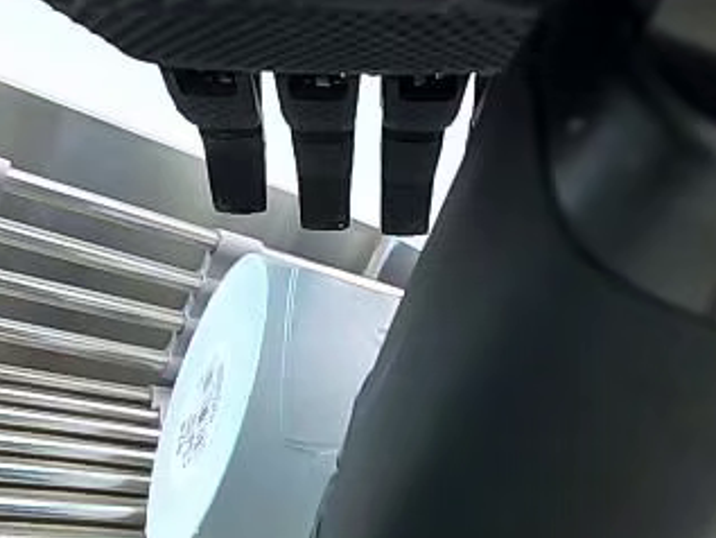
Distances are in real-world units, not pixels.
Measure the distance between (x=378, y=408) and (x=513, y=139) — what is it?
0.034 meters

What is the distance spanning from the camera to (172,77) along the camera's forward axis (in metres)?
0.117

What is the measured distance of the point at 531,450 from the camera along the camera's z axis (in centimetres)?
6.1

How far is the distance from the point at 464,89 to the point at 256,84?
0.039m

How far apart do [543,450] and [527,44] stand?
0.035 meters

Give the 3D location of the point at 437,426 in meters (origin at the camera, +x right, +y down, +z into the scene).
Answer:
(0.008, 0.015, 0.066)

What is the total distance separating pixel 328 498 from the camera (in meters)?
0.085

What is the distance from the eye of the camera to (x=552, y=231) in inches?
2.10

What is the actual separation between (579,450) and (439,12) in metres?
0.042

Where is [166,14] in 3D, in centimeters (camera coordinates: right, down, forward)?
(-2.0, -2.6, 7.0)

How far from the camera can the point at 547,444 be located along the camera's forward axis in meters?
0.060

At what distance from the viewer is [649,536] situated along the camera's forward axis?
0.063 m

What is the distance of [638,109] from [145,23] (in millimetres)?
51

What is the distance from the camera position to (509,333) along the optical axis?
0.191 feet

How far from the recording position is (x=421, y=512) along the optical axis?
0.226ft

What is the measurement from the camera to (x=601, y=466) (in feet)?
0.195

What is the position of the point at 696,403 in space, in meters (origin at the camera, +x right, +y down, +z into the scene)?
(0.028, 0.011, 0.055)
